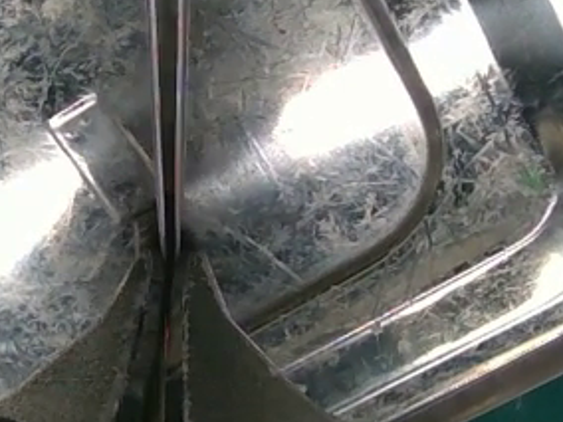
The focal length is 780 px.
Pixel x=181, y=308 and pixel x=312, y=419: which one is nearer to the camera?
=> Pixel x=312, y=419.
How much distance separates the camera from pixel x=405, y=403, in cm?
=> About 17cm.
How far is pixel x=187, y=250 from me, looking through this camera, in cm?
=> About 15cm.
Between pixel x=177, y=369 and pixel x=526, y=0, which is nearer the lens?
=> Pixel x=177, y=369.
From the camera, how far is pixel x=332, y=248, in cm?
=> About 16cm.
